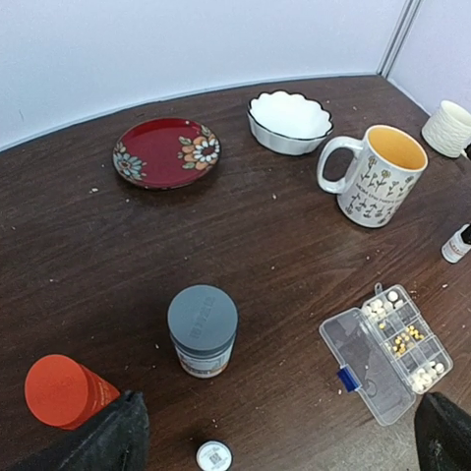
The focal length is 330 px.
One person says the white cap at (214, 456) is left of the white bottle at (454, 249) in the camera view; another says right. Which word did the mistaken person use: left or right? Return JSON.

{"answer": "right"}

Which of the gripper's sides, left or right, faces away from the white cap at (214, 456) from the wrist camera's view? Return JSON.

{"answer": "right"}

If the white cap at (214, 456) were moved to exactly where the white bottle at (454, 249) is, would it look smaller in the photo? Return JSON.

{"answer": "yes"}

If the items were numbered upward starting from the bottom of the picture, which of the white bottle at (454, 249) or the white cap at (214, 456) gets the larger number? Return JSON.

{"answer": "the white bottle"}

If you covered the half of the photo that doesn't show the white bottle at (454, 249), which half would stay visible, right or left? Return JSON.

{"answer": "right"}

